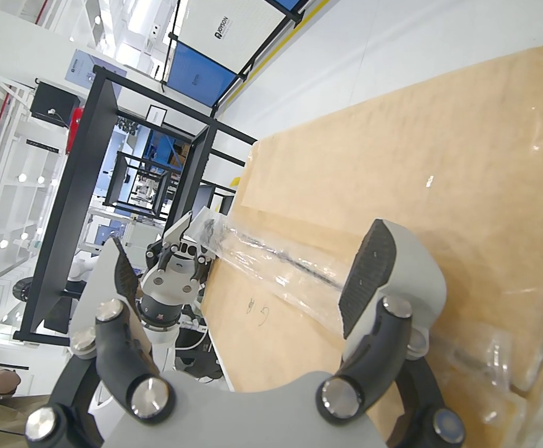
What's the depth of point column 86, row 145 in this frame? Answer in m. It's 0.691 meters away.
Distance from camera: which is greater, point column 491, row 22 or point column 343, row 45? That would be point column 343, row 45.
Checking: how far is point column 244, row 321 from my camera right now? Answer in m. Roughly 0.242 meters.
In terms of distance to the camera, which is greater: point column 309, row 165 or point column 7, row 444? Point column 7, row 444 is deeper.
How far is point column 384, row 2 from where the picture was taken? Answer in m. The depth is 1.337 meters.
